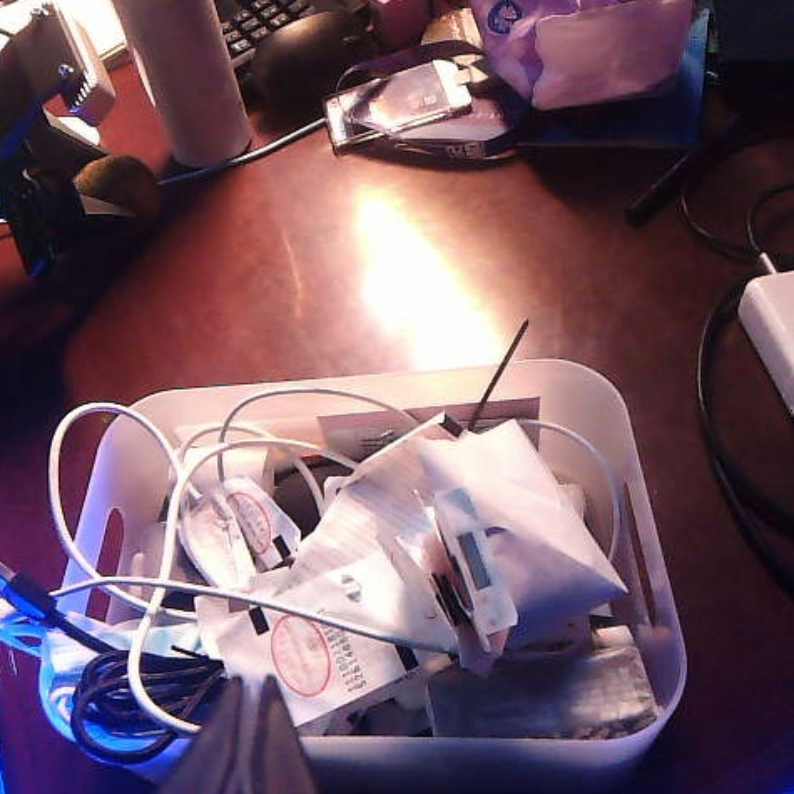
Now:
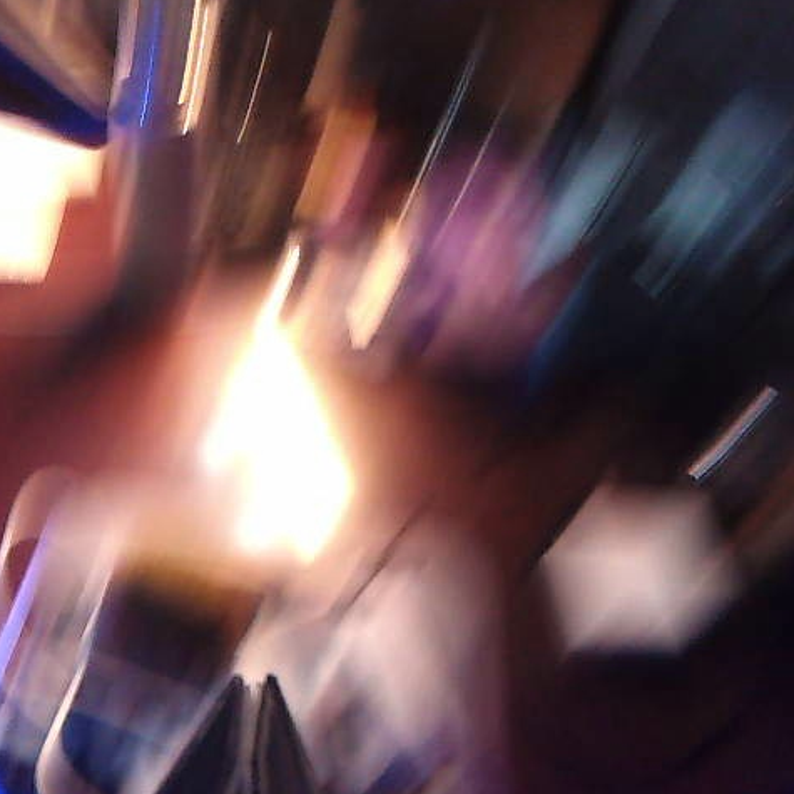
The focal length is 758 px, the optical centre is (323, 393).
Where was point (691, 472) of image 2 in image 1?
out of view
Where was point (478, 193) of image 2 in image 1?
out of view
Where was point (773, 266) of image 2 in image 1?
out of view
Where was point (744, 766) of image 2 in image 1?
out of view
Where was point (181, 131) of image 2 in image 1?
out of view
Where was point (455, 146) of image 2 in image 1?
out of view
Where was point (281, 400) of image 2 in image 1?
[371, 204]
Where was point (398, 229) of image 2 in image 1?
out of view
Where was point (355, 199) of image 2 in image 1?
out of view
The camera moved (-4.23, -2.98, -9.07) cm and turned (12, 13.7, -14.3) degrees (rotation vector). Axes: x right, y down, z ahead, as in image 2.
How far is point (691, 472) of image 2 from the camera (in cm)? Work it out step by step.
Same point in image 1: out of view, so can't triangulate
Depth by eye ≈ 57.6 cm
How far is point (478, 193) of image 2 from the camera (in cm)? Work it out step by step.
Same point in image 1: out of view, so can't triangulate
Depth by eye ≈ 82.4 cm
